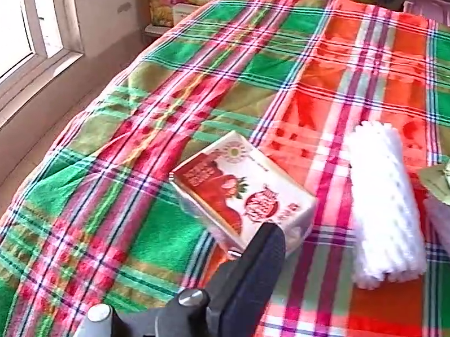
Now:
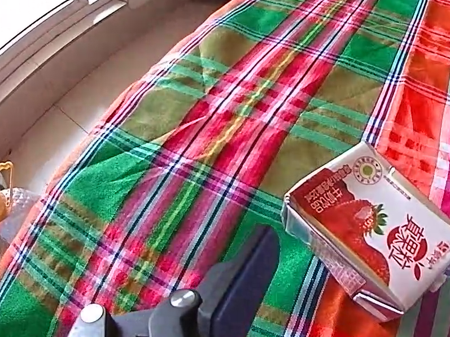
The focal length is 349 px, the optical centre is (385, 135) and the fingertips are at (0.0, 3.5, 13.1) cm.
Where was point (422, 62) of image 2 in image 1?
[315, 70]
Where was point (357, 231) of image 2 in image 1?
[221, 197]
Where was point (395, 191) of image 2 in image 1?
[256, 166]
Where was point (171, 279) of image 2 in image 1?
[99, 254]
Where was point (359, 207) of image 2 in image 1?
[226, 180]
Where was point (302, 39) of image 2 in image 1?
[211, 64]
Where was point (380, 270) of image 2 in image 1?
[235, 224]
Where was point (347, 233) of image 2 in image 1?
[213, 199]
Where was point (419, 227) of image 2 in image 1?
[274, 192]
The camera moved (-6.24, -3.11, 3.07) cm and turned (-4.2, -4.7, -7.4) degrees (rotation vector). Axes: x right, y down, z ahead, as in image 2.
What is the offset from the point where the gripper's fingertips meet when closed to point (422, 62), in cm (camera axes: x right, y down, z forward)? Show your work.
In image 1: (315, 70)
Lens distortion: small
Without the rotation = (315, 70) rotated by (4.2, 4.7, 7.4) degrees = (354, 37)
Disparity in x = 354 - 422 = -68 px
Pixels from centre = 354 - 385 = -31 px
Depth = (focal length · move right - pixels from centre · move ahead) / disparity = (349 · (-6.24) - (-31) · 3.07) / (-68) = (-2177.76 - (-95.17)) / (-68) = -2082.59 / (-68) = 30.6 cm
Right of the camera = (x - centre x) · depth / focal length = (422 - 385) · 30.6 / 349 = 3.2 cm
Down from the camera = (y - centre y) · depth / focal length = (62 - 135) · 30.6 / 349 = -6.4 cm
Offset = (right, down, depth) - fingertips = (3.2, -6.4, 30.6) - (0.0, 3.5, 13.1) = (3.2, -9.9, 17.5) cm
Between the fingers? no
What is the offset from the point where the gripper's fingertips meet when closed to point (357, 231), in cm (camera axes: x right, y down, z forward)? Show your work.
In image 1: (221, 197)
Lens distortion: too large to triangulate
Depth ≈ 14.3 cm
Right of the camera = (x - centre x) · depth / focal length = (357 - 385) · 14.3 / 349 = -1.1 cm
Down from the camera = (y - centre y) · depth / focal length = (231 - 135) · 14.3 / 349 = 3.9 cm
Offset = (right, down, depth) - fingertips = (-1.1, 3.9, 14.3) - (0.0, 3.5, 13.1) = (-1.1, 0.4, 1.2) cm
Between the fingers? maybe
